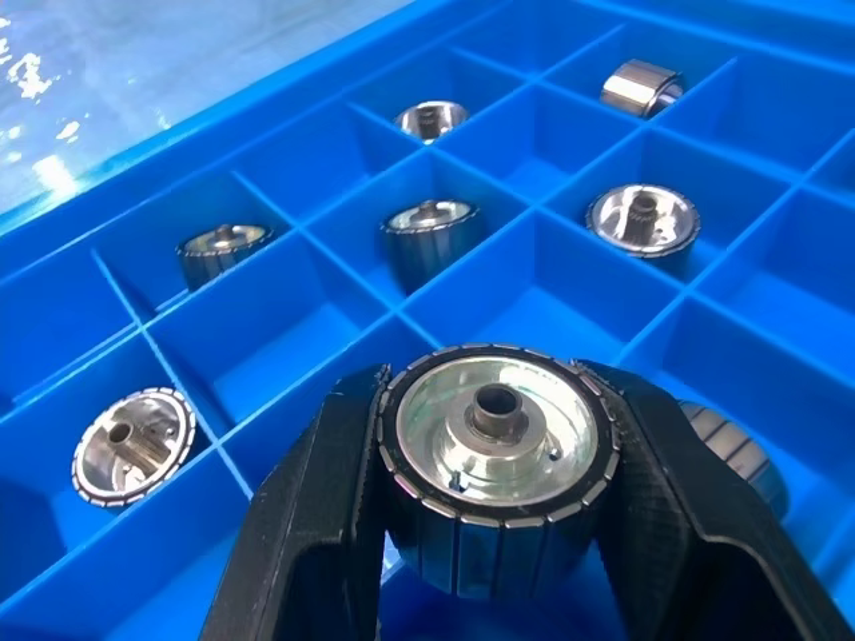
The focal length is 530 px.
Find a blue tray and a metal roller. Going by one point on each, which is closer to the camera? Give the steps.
Blue tray: at (746, 333), depth ≈ 13.1 cm
Metal roller: at (500, 441), depth ≈ 7.2 cm
Compare the depths: 7.2 < 13.1
Closer: metal roller
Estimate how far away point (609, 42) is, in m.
0.206
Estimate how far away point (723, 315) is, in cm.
13.3
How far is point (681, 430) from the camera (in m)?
0.071
